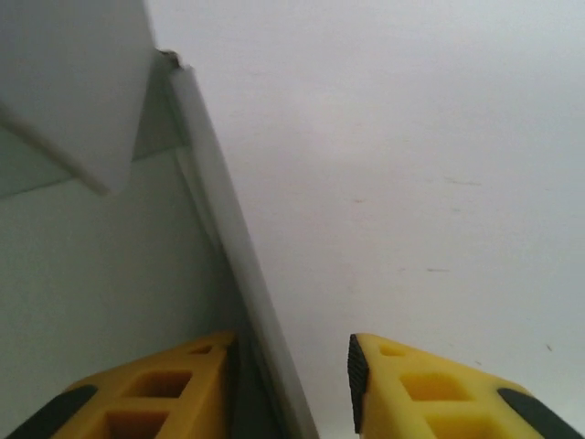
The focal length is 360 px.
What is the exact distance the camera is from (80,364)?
0.102 metres

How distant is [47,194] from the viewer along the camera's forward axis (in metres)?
0.105

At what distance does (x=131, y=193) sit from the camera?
0.109 metres

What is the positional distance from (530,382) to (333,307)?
0.075 m

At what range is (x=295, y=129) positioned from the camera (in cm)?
12.1

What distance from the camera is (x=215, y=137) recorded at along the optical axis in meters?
0.117

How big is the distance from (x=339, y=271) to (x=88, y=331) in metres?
0.078

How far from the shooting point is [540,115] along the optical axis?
5.40 inches

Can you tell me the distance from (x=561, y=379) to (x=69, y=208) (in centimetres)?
17.2

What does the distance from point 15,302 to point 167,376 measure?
6.2 cm

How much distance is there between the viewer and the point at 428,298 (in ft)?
0.395

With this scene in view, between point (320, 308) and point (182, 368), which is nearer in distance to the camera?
point (182, 368)

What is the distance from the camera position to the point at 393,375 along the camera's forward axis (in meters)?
0.069

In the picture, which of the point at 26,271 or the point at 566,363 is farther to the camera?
the point at 566,363

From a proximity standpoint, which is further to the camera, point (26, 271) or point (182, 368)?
point (26, 271)

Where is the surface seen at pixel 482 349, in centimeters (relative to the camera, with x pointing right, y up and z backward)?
(6.4, -4.5, -12.1)

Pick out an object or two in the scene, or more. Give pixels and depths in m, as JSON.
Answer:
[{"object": "side wall", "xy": [228, 247], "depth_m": 0.112}]

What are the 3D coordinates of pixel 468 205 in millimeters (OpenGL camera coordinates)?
(62, 5, -127)
